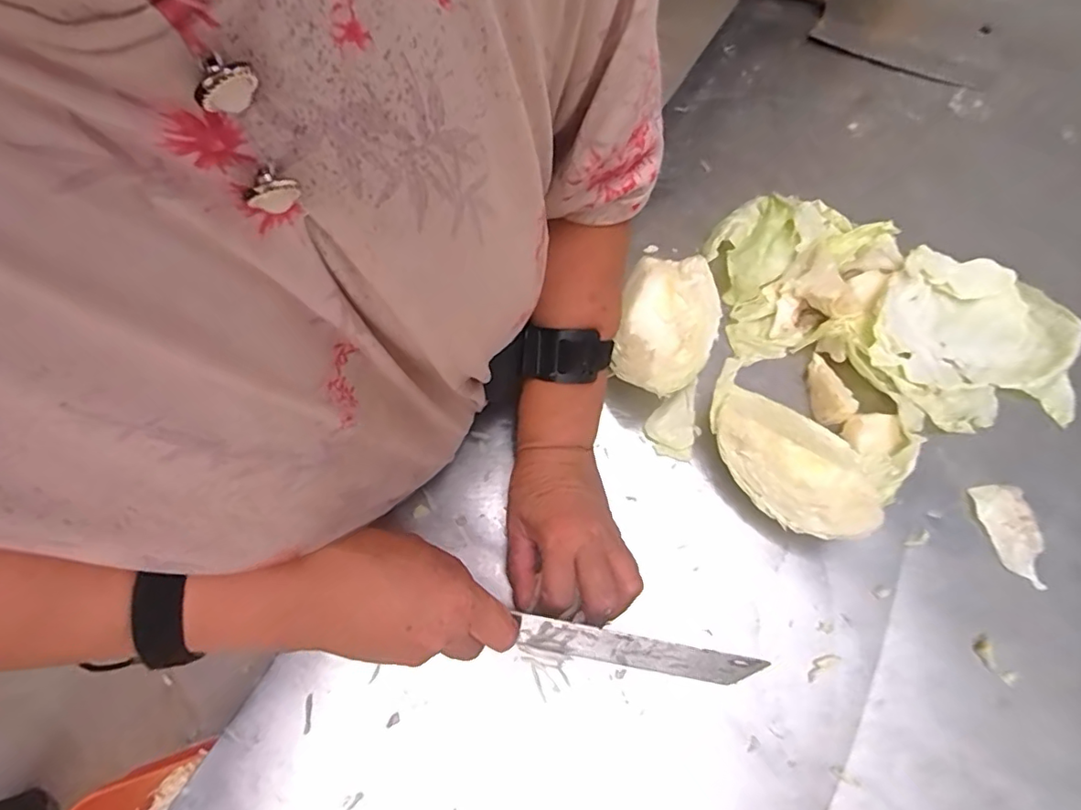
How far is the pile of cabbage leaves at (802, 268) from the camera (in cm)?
48.2
